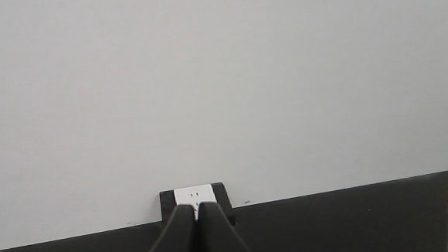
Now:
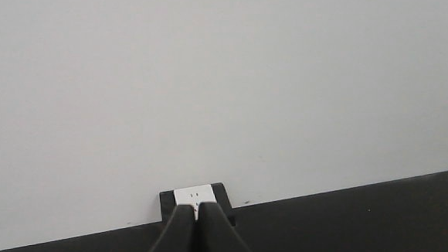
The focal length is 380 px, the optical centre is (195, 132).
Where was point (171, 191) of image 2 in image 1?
[171, 191]
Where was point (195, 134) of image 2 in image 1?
[194, 133]
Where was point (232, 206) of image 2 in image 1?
[233, 206]
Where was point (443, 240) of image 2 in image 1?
[443, 239]
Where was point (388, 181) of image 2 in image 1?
[388, 181]
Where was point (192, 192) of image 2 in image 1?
[192, 191]
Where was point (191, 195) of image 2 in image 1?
[191, 194]
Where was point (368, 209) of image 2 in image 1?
[368, 209]
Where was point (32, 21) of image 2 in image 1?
[32, 20]
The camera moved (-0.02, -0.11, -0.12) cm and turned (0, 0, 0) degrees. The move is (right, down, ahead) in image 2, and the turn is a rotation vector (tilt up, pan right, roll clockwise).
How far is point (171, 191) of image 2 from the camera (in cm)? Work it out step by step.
Match in image 1: (171, 191)
Lens distortion: small
Without the rotation = (171, 191) rotated by (0, 0, 0) degrees = (171, 191)
Parallax in x = 171 - 171 = 0 px, too small to triangulate
Estimated depth: about 84.8 cm
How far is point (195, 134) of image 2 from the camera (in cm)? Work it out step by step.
Match in image 1: (194, 133)
Lens distortion: small
Without the rotation = (194, 133) rotated by (0, 0, 0) degrees = (194, 133)
Parallax in x = 194 - 195 = -1 px, too small to triangulate
Estimated depth: about 84.0 cm
